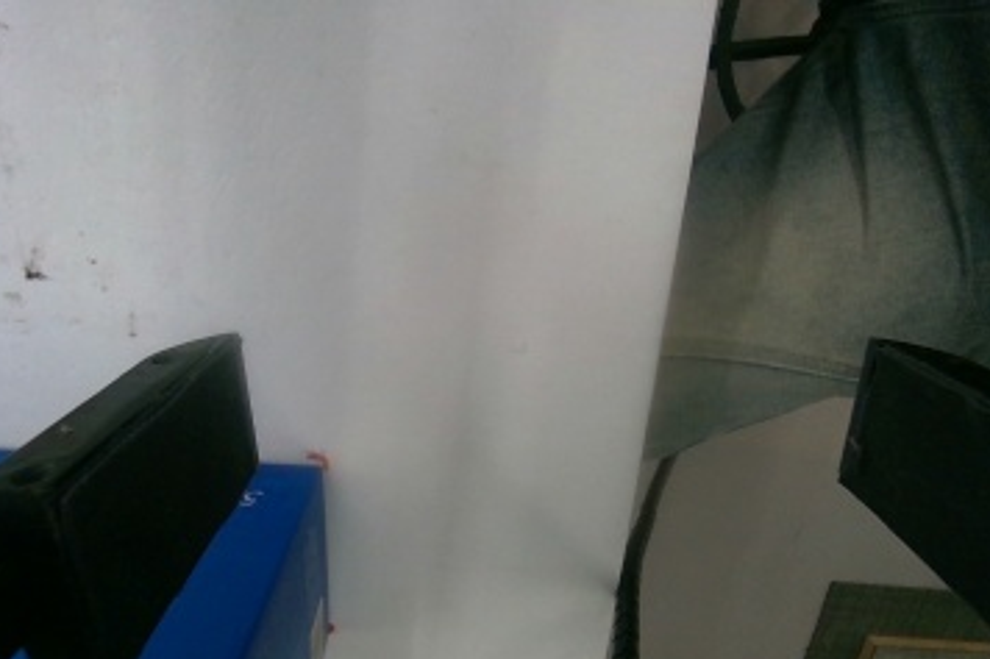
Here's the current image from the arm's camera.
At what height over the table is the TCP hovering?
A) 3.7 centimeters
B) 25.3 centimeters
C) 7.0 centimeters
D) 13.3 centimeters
D
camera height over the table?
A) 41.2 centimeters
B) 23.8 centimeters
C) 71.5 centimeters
B
